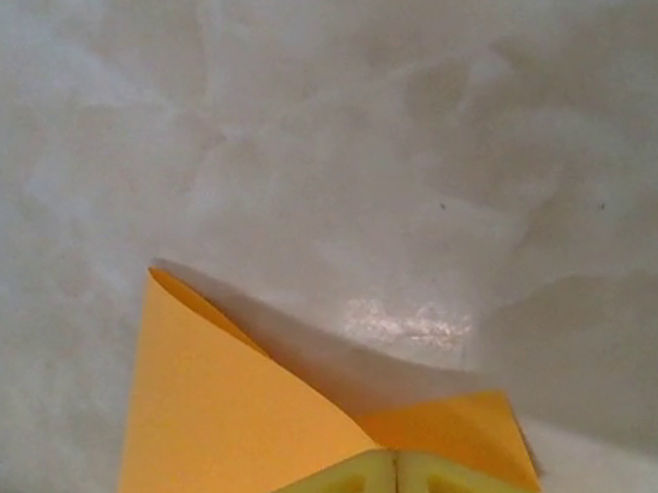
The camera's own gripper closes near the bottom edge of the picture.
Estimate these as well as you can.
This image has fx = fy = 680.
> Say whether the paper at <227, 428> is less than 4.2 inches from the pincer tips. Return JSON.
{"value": true}
